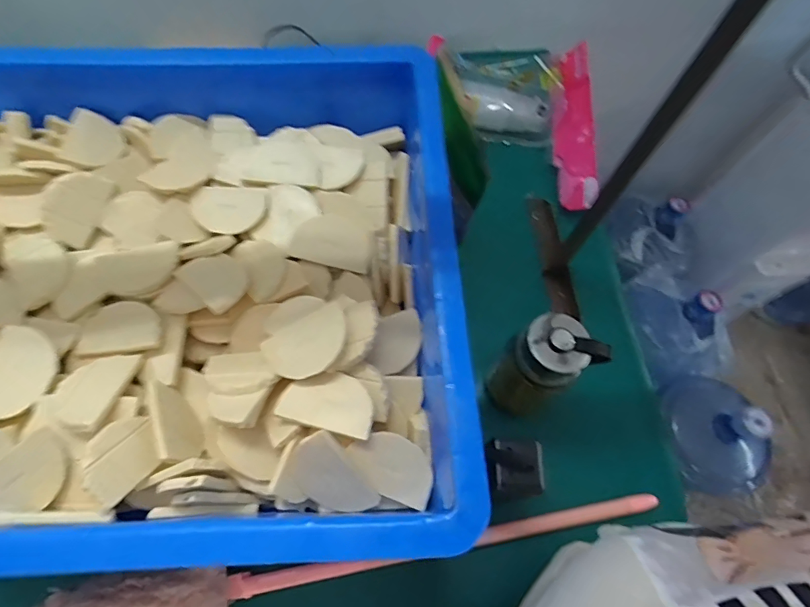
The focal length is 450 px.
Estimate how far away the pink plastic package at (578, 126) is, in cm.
71.9
